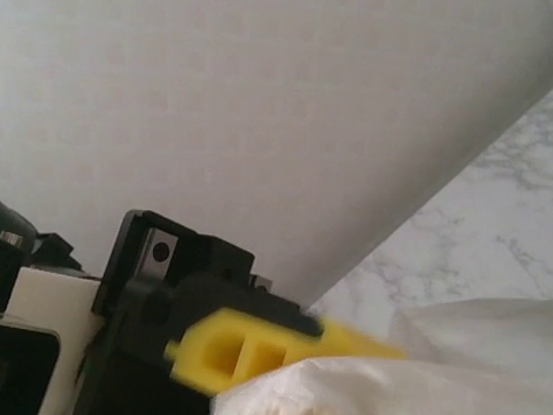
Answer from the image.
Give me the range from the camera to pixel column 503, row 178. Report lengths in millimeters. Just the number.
774

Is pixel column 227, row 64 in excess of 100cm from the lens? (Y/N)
N.

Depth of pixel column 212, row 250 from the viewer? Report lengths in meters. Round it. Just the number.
0.17

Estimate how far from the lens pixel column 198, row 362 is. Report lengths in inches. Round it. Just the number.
5

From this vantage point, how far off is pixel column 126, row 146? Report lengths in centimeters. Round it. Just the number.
70

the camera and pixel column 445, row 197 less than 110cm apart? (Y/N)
Y.

